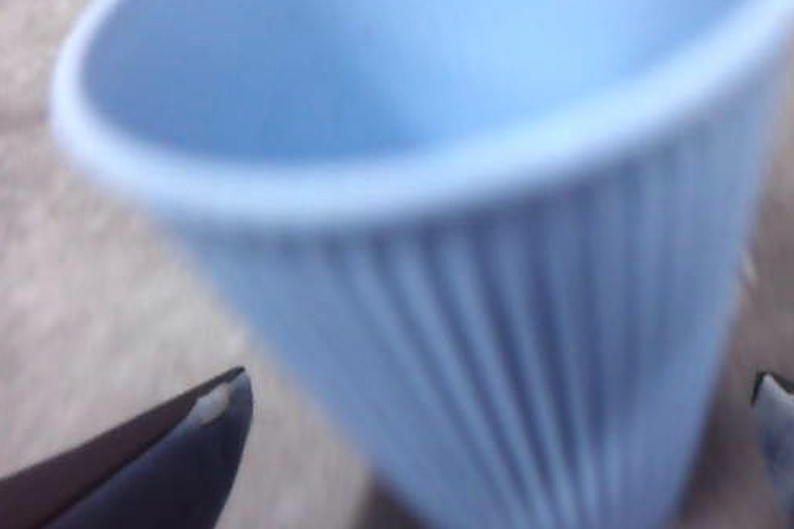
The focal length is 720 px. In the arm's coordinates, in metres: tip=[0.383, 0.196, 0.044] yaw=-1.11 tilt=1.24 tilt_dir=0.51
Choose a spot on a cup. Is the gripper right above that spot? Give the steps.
Cup: pixel (461, 187)
Spot straight below the gripper: (522, 471)
Offset right in the picture ≈ 0.007 m, after correcting for the viewing angle (in raw pixels, the point is left of the landing spot)
Offset up in the picture ≈ -0.042 m, after correcting for the viewing angle (in raw pixels, the point is above the landing spot)
Picture right, in the arm's axes = (cos(yaw), sin(yaw)) = (cos(-1.11), sin(-1.11)) = (0.445, -0.896)
Picture up, in the arm's axes = (-sin(yaw), cos(yaw)) = (0.896, 0.445)
Move = offset right × picture right + offset up × picture up = 0.007 × (0.445, -0.896) + (-0.042) × (0.896, 0.445) = (-0.035, -0.025) m
Goal = tip + move = (0.383, 0.196) + (-0.035, -0.025) = (0.348, 0.171) m
Length of the move = √((-0.035)² + (-0.025)²) = 0.043 m
Lined up (within 0.02 m)? 0.043 ≥ 0.02, so no
